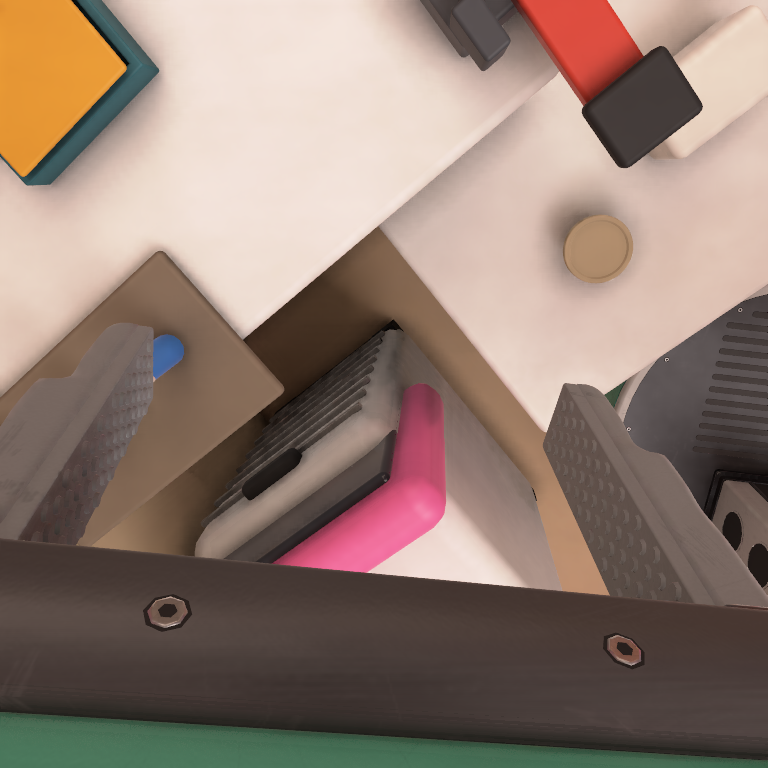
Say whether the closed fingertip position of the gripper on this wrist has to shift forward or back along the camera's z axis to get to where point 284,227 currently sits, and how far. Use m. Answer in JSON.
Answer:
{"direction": "forward", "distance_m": 0.397}

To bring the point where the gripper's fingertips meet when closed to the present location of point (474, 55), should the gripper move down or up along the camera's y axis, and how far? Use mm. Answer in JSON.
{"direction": "up", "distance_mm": 224}

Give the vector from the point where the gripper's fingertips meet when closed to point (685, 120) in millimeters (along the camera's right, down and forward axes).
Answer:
(198, -169, 253)

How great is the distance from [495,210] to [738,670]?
73.4 cm

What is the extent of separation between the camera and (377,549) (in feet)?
2.376

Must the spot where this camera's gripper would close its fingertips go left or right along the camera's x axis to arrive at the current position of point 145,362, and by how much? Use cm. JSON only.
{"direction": "left", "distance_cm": 4.8}

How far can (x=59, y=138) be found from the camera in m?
0.507

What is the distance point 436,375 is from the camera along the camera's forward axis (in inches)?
52.04

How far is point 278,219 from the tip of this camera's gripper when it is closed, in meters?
0.428

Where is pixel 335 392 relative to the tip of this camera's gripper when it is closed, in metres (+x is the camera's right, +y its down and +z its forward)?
(-0.074, 0.013, 0.922)

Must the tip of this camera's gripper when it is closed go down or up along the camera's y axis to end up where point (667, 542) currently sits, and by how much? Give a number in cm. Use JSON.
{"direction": "down", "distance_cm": 2.6}

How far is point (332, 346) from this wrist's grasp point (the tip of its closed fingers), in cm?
124.7

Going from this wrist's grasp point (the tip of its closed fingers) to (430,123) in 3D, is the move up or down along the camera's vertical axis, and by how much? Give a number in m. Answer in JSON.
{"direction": "up", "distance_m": 0.211}

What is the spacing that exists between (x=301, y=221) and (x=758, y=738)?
533 mm

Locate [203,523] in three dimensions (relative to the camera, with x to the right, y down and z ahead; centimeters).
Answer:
(-26.8, 20.7, 97.2)

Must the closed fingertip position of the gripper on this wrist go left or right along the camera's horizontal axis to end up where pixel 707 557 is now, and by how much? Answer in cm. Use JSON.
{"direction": "right", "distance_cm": 6.1}

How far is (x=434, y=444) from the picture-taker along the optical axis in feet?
2.709

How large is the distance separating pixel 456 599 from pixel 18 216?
623mm

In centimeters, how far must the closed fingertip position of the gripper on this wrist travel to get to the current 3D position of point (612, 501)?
6.5

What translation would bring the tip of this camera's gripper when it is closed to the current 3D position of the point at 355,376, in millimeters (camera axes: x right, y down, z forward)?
(-41, -14, 914)
